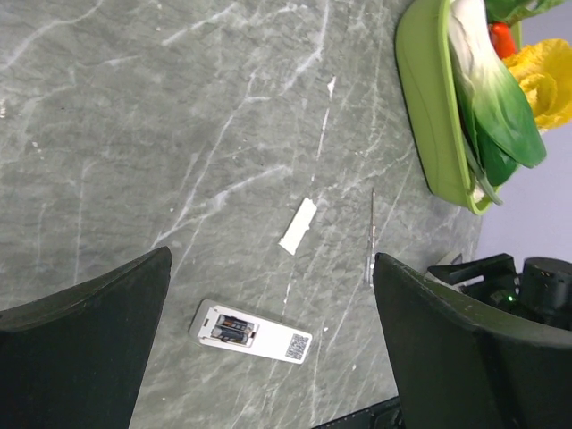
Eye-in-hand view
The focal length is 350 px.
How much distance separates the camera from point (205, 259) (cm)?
31.2 centimeters.
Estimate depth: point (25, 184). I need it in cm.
21.5 centimeters.
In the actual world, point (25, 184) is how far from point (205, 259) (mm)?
145 millimeters.
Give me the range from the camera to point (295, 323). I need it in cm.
40.6 centimeters.
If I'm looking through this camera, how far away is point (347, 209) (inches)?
17.5 inches.
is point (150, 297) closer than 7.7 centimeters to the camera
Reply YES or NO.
NO.
